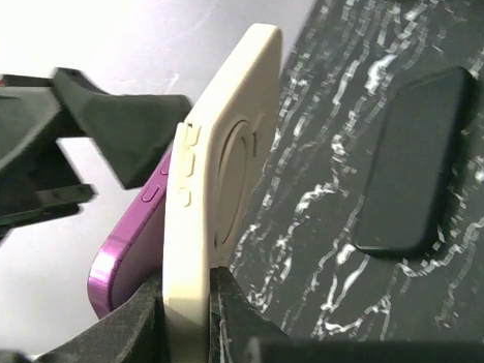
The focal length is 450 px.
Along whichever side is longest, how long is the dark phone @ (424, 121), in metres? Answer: 0.152 metres
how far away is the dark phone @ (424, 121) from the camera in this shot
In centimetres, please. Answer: 34.9 centimetres
